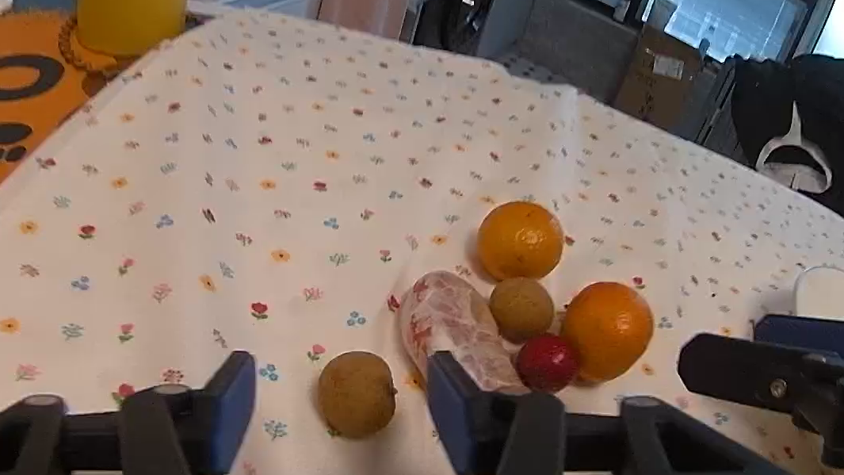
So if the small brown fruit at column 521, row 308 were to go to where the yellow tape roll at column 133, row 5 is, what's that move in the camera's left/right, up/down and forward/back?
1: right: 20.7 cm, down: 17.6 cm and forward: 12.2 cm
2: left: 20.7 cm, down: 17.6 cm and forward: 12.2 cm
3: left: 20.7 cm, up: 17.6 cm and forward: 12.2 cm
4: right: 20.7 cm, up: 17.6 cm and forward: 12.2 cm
3
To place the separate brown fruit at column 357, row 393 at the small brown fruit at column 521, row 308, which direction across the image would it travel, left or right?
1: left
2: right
2
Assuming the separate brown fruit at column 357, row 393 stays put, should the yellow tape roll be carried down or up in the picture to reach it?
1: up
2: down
2
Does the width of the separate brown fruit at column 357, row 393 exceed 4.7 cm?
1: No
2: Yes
1
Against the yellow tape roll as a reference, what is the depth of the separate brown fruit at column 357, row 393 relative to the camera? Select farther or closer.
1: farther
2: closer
2
